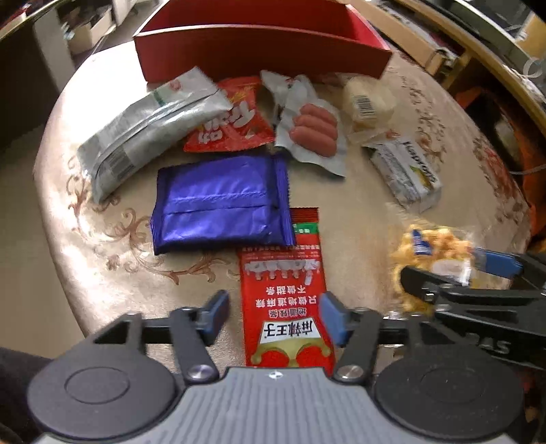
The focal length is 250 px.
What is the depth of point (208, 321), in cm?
9.7
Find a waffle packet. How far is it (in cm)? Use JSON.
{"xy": [430, 249], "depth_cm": 14.9}
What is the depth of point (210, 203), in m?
0.17
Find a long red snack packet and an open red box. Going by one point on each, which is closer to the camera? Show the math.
Long red snack packet: at (283, 301), depth ≈ 15.6 cm
Open red box: at (263, 51), depth ≈ 21.1 cm
Comparison: 15.6 < 21.1
Closer: long red snack packet
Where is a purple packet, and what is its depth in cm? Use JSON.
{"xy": [218, 208], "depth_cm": 16.5}
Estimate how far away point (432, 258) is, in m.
0.15
